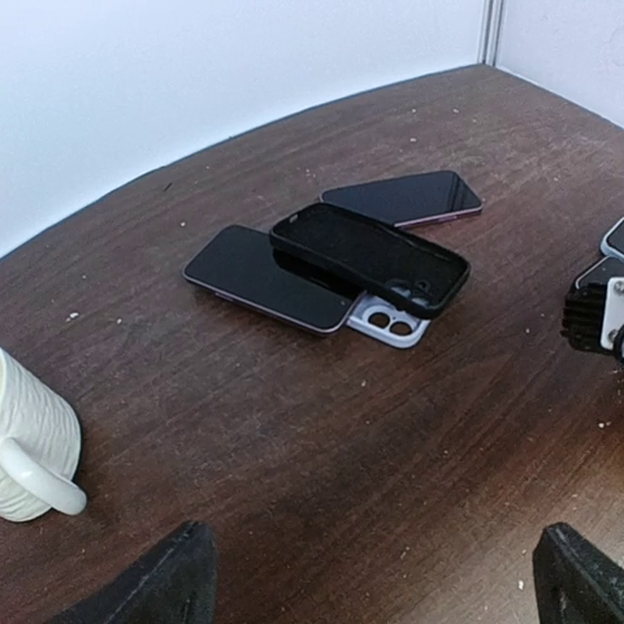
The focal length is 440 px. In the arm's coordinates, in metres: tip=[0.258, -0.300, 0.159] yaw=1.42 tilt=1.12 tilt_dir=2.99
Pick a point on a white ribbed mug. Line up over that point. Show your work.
White ribbed mug: pixel (12, 432)
Going straight down, the gripper lands at: (376, 597)
Error right in the picture ≈ -0.205 m
Error up in the picture ≈ 0.052 m
Picture right, in the arm's axes = (cos(yaw), sin(yaw)) = (cos(1.42), sin(1.42)) = (0.150, 0.989)
Picture up, in the arm's axes = (-sin(yaw), cos(yaw)) = (-0.989, 0.150)
Move = error right * picture right + error up * picture up = -0.205 * (0.150, 0.989) + 0.052 * (-0.989, 0.150) = (-0.082, -0.195) m
New position = tip + move = (0.258, -0.300) + (-0.082, -0.195) = (0.176, -0.495) m
Distance to move = sqrt((-0.082)^2 + (-0.195)^2) = 0.212 m
Lined up before the move (within 0.02 m)? 0.212 >= 0.02, so no
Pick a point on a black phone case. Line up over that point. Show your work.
Black phone case: pixel (410, 272)
Going straight down, the gripper lands at: (376, 597)
Error right in the picture ≈ 0.025 m
Error up in the picture ≈ 0.218 m
Picture right, in the arm's axes = (cos(yaw), sin(yaw)) = (cos(1.42), sin(1.42)) = (0.150, 0.989)
Picture up, in the arm's axes = (-sin(yaw), cos(yaw)) = (-0.989, 0.150)
Move = error right * picture right + error up * picture up = 0.025 * (0.150, 0.989) + 0.218 * (-0.989, 0.150) = (-0.212, 0.057) m
New position = tip + move = (0.258, -0.300) + (-0.212, 0.057) = (0.046, -0.243) m
Distance to move = sqrt((-0.212)^2 + 0.057^2) = 0.220 m
Lined up before the move (within 0.02 m)? 0.220 >= 0.02, so no
